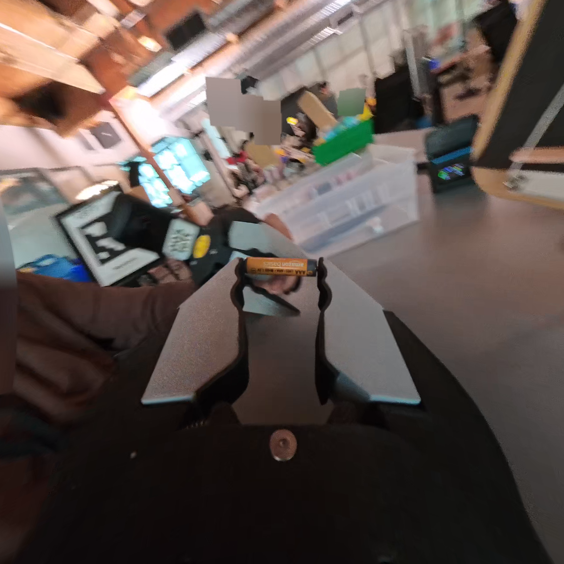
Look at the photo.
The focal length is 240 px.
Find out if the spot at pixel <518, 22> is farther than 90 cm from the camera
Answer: yes
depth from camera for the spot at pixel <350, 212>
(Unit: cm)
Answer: 36.4 cm
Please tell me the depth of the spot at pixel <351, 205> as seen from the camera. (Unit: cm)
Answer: 35.7 cm
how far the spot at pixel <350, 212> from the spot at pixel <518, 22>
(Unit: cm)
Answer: 238.6 cm
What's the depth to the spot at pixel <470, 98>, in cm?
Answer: 433.5 cm
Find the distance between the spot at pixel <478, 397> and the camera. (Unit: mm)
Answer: 158 mm
